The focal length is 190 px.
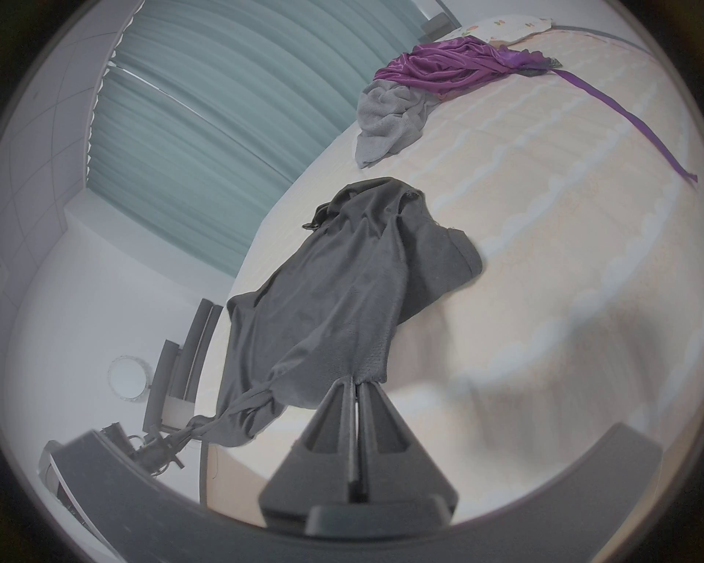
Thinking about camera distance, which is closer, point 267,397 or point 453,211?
point 453,211

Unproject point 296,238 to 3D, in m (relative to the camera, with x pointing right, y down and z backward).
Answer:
(-0.136, -0.106, -0.453)

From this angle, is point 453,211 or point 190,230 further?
point 190,230

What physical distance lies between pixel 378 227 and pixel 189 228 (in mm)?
2484

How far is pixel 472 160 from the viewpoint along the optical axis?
0.550 feet

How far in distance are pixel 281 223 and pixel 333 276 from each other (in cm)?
61.5

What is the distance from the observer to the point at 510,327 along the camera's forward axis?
0.301ft

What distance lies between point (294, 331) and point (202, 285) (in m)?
2.51

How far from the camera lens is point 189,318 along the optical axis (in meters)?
1.88

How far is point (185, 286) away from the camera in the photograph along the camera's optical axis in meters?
1.83

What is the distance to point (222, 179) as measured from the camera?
139.6 cm

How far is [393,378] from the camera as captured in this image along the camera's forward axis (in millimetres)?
132

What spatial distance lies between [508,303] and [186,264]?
2.85 m

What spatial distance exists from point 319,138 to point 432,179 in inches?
58.58

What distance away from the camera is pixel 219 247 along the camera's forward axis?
1.98 metres

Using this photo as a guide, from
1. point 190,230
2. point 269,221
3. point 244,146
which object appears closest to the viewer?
point 269,221

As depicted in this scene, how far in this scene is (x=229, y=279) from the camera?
2.34m

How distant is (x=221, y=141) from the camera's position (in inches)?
45.05

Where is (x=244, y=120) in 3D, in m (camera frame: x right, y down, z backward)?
(-0.826, -1.237, -1.060)

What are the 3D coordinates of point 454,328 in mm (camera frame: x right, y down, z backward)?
(70, 32, -118)

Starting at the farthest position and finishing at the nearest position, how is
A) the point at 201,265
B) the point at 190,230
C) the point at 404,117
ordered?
the point at 201,265
the point at 190,230
the point at 404,117

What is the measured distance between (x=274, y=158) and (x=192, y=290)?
1803 millimetres

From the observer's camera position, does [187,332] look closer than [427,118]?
No
